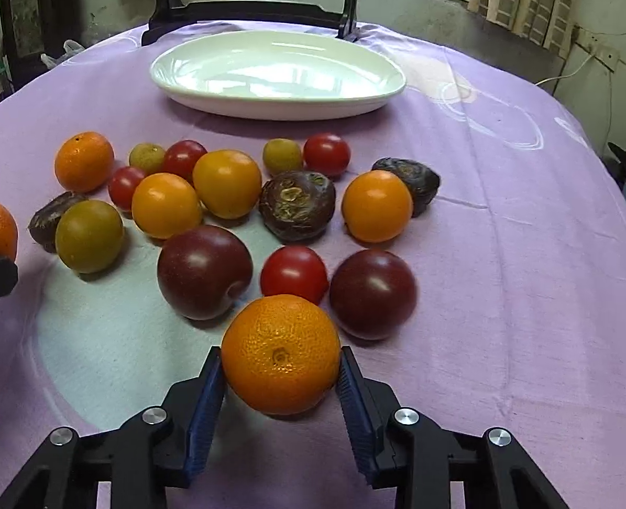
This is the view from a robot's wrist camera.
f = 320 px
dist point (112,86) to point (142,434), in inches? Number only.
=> 15.4
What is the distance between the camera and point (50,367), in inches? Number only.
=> 4.2
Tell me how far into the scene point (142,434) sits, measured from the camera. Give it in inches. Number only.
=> 2.4
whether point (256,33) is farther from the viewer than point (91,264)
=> Yes
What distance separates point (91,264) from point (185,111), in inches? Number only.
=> 7.1
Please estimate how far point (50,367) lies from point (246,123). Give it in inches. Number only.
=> 8.7
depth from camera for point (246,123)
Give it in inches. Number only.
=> 9.6
